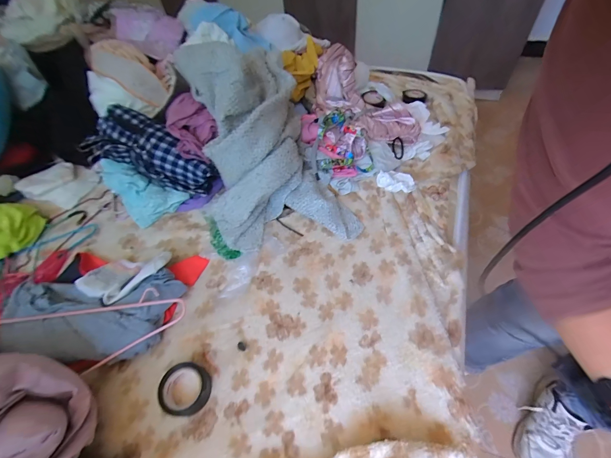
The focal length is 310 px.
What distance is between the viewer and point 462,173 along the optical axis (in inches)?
27.16

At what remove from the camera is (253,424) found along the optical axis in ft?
1.390

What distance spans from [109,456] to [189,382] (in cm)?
13.0

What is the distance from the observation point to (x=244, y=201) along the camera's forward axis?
0.584 m

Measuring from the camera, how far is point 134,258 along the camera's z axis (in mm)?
598

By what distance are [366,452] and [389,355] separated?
136 mm

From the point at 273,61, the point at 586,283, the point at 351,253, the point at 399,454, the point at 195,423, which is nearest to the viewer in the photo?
the point at 586,283

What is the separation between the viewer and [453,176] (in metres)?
0.678

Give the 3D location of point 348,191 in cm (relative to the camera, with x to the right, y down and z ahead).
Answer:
(9.2, -8.0, 66.2)

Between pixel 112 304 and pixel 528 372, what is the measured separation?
1.019 metres

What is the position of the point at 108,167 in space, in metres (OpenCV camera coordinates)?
(-0.448, -0.141, 0.698)

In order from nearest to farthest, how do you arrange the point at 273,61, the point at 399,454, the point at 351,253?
1. the point at 399,454
2. the point at 351,253
3. the point at 273,61

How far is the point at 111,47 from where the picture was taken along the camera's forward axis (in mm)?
732

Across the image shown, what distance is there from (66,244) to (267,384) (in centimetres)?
49.8

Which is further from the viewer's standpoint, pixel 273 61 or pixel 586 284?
pixel 273 61

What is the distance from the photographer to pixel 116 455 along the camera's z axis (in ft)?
1.348

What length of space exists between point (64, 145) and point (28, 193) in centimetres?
12.9

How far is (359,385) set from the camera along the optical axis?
0.444 metres

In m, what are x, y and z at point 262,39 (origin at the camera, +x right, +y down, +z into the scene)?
(-0.113, -0.495, 0.802)

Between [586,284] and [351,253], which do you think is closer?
[586,284]

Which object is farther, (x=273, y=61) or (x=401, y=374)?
(x=273, y=61)

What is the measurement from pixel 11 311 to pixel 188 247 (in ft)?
0.937

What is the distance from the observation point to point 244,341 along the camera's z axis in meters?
0.491
